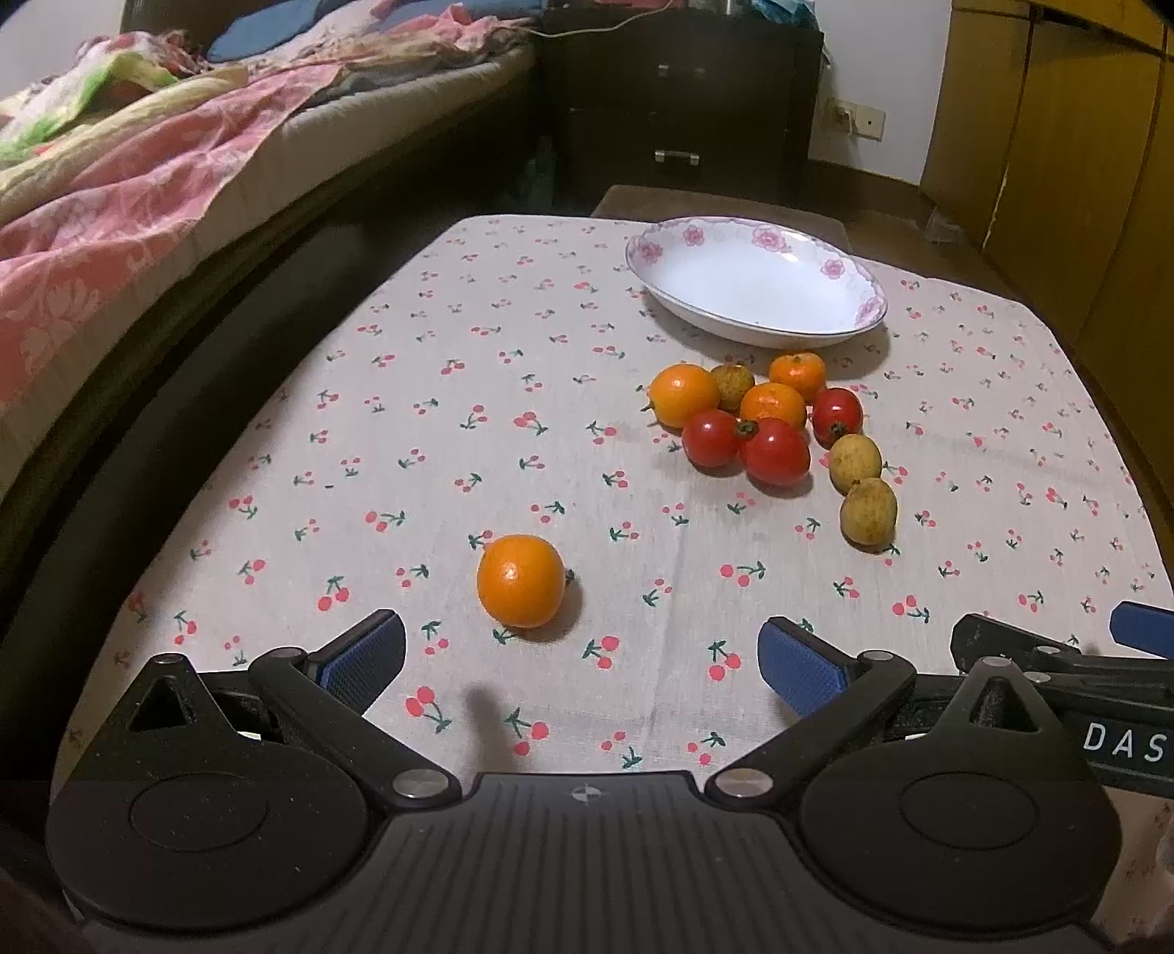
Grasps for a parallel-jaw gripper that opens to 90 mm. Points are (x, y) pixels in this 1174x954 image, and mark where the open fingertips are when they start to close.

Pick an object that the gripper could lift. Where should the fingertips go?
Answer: [[456, 611], [594, 586]]

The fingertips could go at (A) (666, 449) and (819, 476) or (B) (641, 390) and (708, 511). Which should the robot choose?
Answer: A

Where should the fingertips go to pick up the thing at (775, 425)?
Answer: [[642, 431], [819, 470]]

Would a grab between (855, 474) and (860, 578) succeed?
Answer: No

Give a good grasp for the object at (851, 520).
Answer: [[820, 495], [905, 551]]

